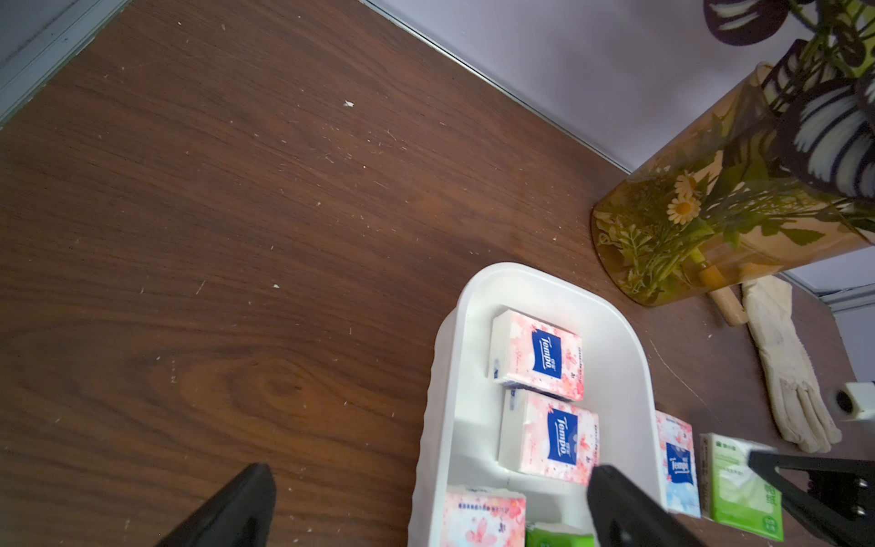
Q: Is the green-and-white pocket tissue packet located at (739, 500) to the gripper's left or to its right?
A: right
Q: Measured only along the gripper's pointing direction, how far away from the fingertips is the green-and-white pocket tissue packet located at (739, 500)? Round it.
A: approximately 11 cm
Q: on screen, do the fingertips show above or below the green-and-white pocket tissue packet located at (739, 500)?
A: above
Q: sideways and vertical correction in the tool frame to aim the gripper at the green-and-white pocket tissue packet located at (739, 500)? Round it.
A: 28 cm right, then 20 cm down
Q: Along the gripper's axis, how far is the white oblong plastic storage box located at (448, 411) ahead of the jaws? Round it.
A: approximately 6 cm
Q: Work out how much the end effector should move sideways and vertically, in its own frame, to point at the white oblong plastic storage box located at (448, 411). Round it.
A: 1 cm right, then 4 cm down
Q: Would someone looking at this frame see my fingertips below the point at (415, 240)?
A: yes
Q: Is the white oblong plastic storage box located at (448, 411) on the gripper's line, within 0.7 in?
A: no
